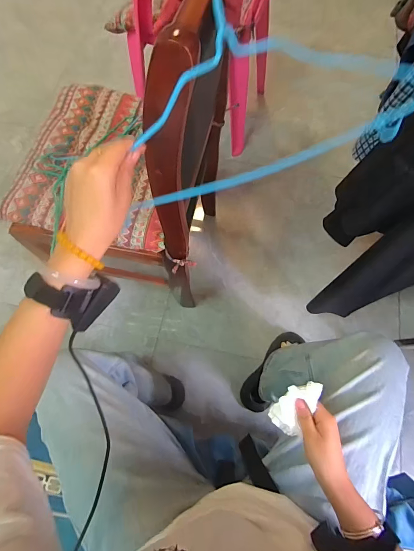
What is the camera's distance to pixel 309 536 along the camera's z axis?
434mm

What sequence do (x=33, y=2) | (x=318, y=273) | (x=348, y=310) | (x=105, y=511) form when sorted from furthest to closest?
(x=33, y=2) → (x=318, y=273) → (x=348, y=310) → (x=105, y=511)

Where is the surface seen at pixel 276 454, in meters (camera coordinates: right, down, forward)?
(0.125, 0.320, 0.570)

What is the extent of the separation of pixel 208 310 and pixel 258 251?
0.306m

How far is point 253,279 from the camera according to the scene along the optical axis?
1.192 meters

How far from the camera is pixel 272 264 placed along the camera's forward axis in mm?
1212

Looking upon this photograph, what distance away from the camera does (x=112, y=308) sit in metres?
1.091

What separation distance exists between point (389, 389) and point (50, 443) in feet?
1.918

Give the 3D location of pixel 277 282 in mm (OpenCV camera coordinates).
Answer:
(264, 27, 1193)

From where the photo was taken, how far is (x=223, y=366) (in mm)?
1045

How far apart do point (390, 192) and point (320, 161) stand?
36.15 inches

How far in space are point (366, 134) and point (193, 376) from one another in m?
0.829

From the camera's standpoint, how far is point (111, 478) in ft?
1.545

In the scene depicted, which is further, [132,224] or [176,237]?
[132,224]

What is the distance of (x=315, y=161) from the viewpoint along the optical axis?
1.407m

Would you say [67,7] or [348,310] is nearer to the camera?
[348,310]

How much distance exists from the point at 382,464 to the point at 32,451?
1.918 ft

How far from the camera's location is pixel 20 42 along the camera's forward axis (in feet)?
5.512

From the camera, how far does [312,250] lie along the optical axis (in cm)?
123.3

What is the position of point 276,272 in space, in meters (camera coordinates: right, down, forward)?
(0.264, -0.012, 1.205)

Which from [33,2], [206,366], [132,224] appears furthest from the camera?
[33,2]

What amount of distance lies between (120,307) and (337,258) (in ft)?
2.701

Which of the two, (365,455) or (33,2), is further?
(33,2)
